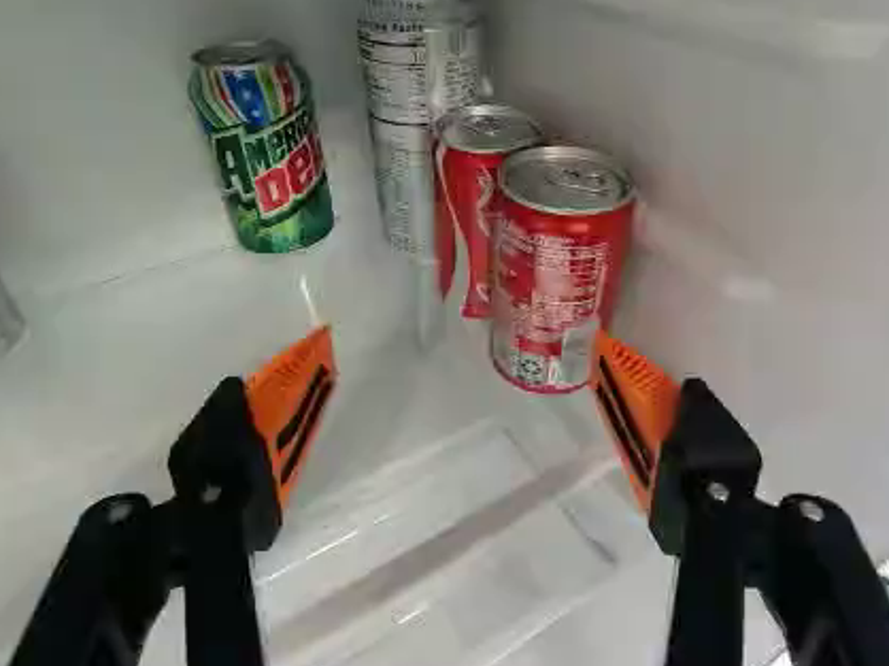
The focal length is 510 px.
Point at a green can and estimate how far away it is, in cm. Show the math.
Location: (262, 152)
Edge pixels: (214, 156), (320, 135)
Span in pixels = sqrt((320 - 214)^2 + (156 - 135)^2) = 108 px
True span: about 6.1 cm
Depth = focal length * true span / span in pixels = 510 * 6.1 / 108 = 28.8 cm
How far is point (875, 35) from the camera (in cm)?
13.0
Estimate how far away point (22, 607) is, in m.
0.302
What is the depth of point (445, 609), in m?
0.345
